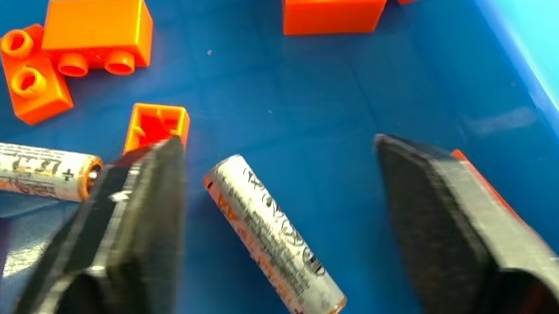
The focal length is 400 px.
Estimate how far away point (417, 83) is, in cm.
12.5
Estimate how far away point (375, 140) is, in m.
0.12
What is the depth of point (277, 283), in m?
0.10
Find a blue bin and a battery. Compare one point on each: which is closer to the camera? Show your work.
Blue bin: at (301, 105), depth ≈ 12.7 cm
Battery: at (314, 299), depth ≈ 9.6 cm
Compare the depths: 9.6 < 12.7
Answer: battery
